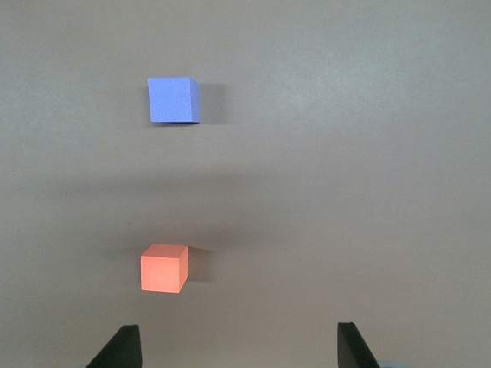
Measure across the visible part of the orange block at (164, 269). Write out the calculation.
Real size ~ 8.0 cm
Edge pixels: (164, 244), (164, 292)
Size in pixels = 292 - 244 = 48 px
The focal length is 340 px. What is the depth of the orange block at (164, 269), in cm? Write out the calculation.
Depth = focal length * real size / size in pixels = 340 * 8.0 / 48 = 56.7 cm
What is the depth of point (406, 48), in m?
0.500
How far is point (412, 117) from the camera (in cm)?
52.4
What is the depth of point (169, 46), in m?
0.506
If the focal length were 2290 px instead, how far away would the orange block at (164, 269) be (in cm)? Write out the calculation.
Depth = focal length * real size / size in pixels = 2290 * 8.0 / 48 = 381.7 cm
